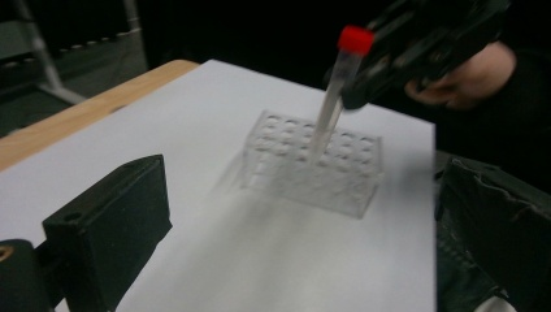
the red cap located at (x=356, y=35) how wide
Approximately 2 centimeters.

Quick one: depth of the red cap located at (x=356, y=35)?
Approximately 18 centimeters.

